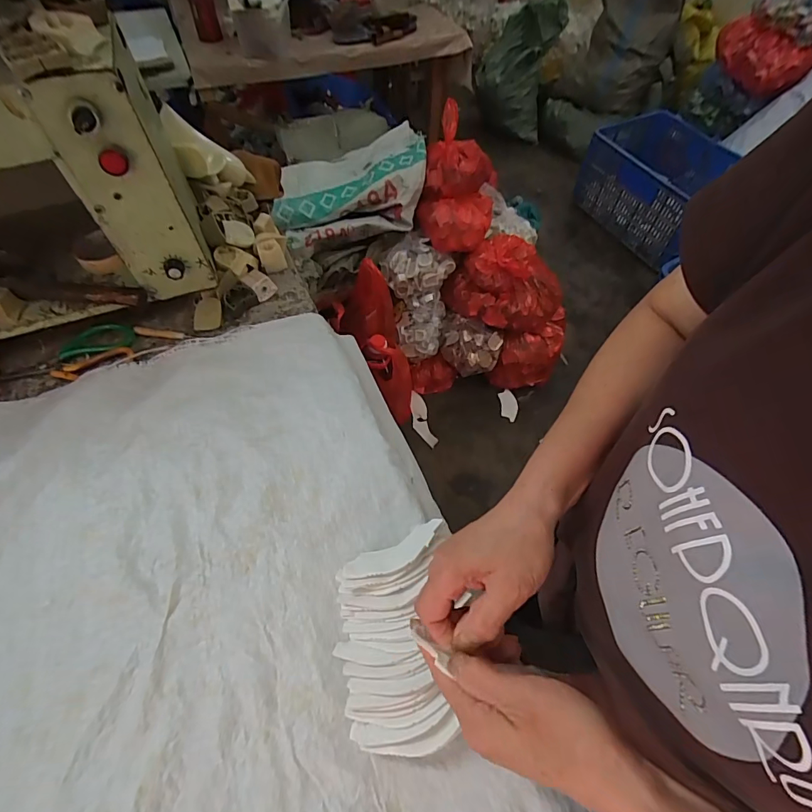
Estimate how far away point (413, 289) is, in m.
1.26
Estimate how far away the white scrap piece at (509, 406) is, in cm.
145.5
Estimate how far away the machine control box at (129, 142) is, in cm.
57.3
